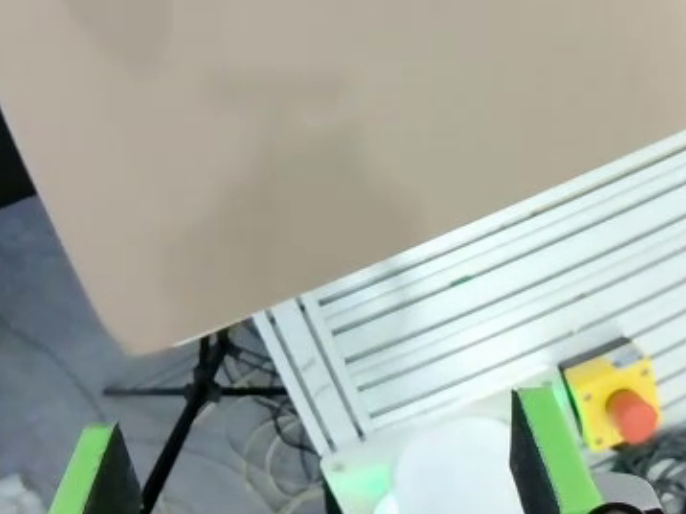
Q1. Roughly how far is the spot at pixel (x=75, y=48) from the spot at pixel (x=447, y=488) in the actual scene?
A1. 44.6 centimeters

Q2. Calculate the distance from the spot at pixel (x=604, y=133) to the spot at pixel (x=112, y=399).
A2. 129.3 centimeters

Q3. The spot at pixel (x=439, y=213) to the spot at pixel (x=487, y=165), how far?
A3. 4.5 centimeters

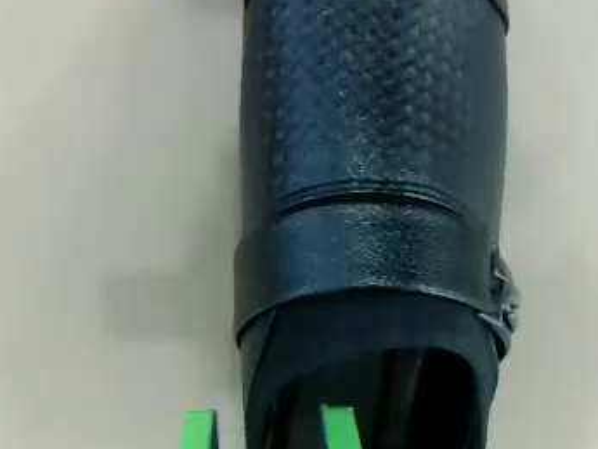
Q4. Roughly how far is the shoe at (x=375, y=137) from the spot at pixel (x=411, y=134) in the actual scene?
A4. 0.9 centimeters

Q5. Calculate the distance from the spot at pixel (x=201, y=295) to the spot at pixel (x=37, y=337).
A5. 6.9 centimeters

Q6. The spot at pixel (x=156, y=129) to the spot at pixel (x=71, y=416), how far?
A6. 12.5 centimeters

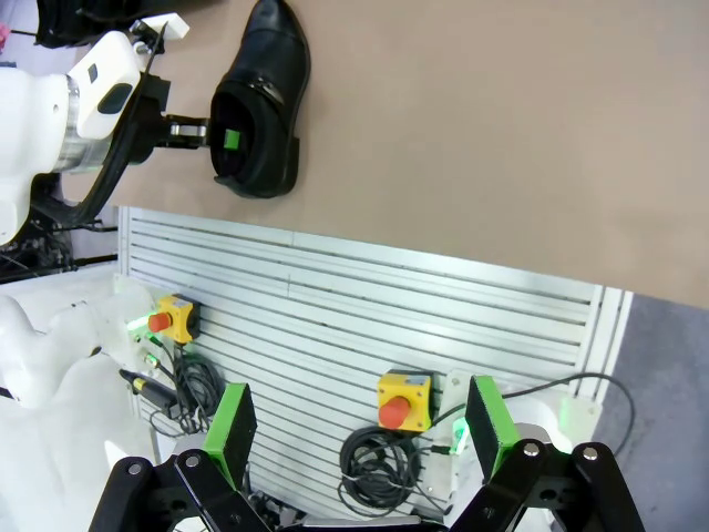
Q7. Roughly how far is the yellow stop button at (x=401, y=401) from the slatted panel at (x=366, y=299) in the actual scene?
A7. 16.8 centimeters

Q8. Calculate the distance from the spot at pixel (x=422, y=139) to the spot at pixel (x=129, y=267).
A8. 79.1 centimeters

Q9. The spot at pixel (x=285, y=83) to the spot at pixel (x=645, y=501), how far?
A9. 184.1 centimeters

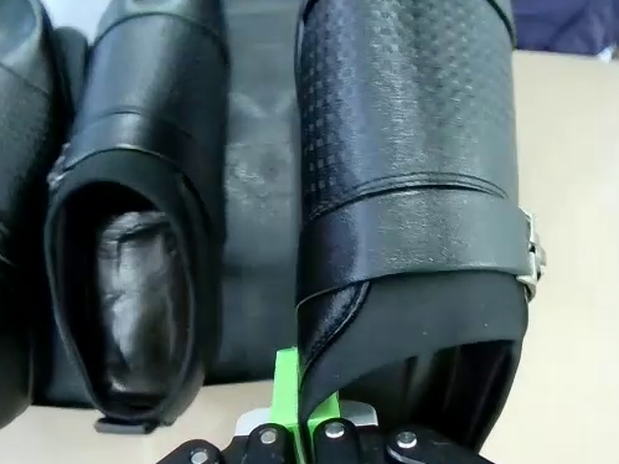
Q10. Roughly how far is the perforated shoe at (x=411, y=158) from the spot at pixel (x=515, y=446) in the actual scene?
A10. 32.5 centimeters

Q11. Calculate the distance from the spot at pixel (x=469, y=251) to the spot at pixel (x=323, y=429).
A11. 5.6 centimeters

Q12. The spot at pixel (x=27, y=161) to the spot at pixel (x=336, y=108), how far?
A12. 18.4 centimeters

